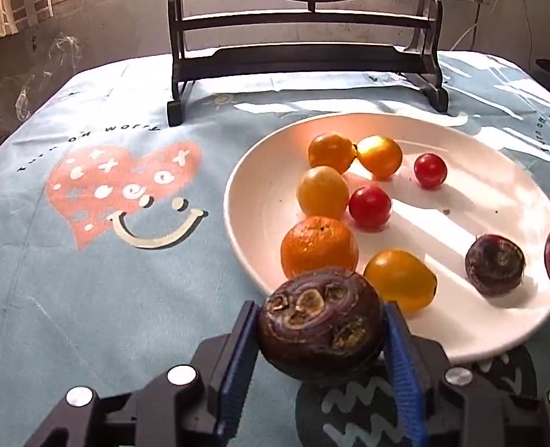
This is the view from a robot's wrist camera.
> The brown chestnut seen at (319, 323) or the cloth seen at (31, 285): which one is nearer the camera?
Pretty sure it's the brown chestnut.
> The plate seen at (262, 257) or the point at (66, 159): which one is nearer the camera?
Pretty sure it's the plate seen at (262, 257).
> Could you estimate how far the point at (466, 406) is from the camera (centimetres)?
About 6.2 centimetres from the camera.
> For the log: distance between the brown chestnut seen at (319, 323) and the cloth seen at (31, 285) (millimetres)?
About 227 millimetres.
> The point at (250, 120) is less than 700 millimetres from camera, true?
yes
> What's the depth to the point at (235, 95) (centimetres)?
The point at (235, 95) sits about 43.5 centimetres away.
